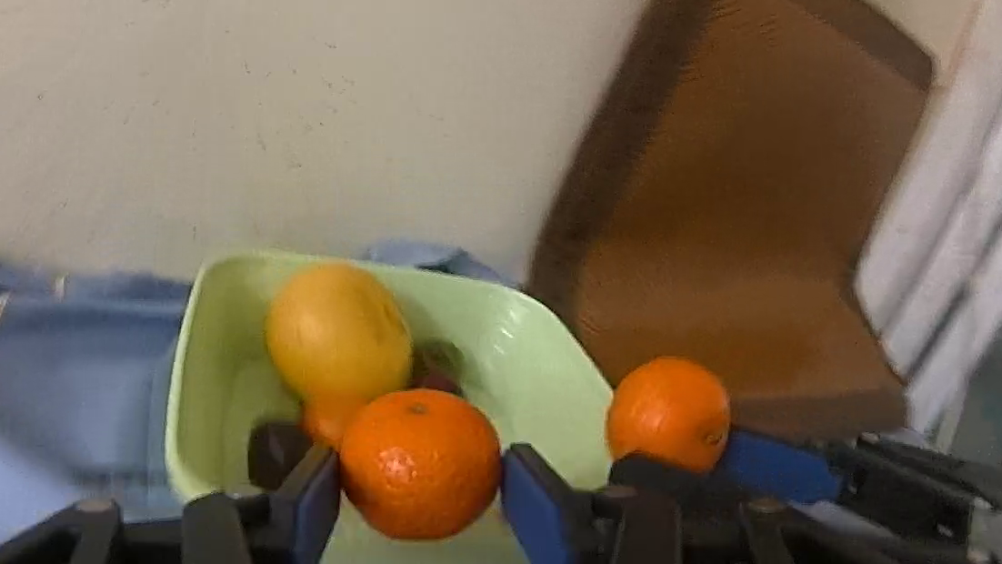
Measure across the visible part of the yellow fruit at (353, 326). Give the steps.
Physical size ≈ 6.0 cm
Endpoints: (282, 381), (393, 297)
Size in the image = √((393 − 282)² + (381 − 297)²) = 139 px
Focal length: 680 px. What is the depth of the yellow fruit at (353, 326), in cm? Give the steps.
Distance from the camera = focal length × physical size / size in the image = 680 × 6.0 / 139 = 29.4 cm
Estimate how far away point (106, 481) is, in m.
0.224
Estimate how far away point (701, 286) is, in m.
0.449
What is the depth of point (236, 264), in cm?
30.6
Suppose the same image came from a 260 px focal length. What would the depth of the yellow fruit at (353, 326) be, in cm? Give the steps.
Distance from the camera = focal length × physical size / size in the image = 260 × 6.0 / 139 = 11.2 cm
